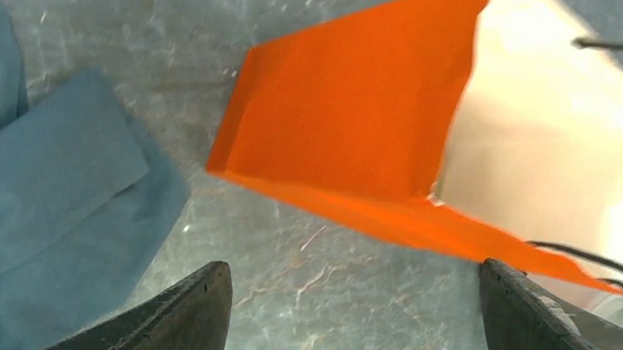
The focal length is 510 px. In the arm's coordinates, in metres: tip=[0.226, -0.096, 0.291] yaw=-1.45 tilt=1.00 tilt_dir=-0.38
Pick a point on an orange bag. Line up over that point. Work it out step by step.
Orange bag: pixel (336, 131)
Where the gripper would land: (133, 217)
Error right in the picture ≈ 0.066 m
Error up in the picture ≈ 0.052 m
Picture right, in the arm's axes = (cos(yaw), sin(yaw)) = (cos(-1.45), sin(-1.45)) = (0.121, -0.993)
Picture up, in the arm's axes = (-sin(yaw), cos(yaw)) = (0.993, 0.121)
Move = error right · picture right + error up · picture up = 0.066 · (0.121, -0.993) + 0.052 · (0.993, 0.121) = (0.060, -0.059) m
New position = tip + move = (0.226, -0.096) + (0.060, -0.059) = (0.286, -0.155) m
Distance to move = √(0.060² + (-0.059)²) = 0.084 m
Lined up already (within 0.02 m)? 0.084 ≥ 0.02, so no
